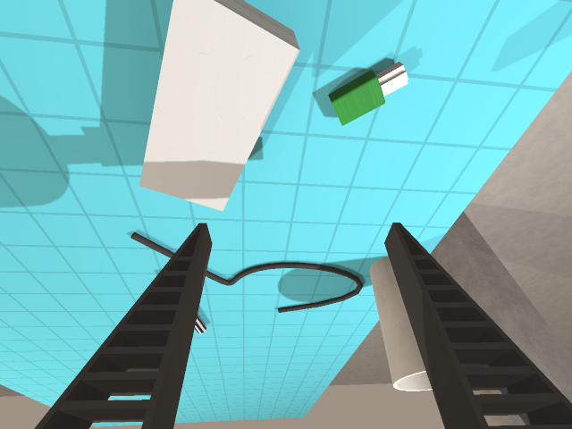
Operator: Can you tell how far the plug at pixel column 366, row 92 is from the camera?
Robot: 15.8 cm
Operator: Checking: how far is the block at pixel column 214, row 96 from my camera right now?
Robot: 13.1 cm
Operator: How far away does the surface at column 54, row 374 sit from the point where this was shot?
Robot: 49.7 cm
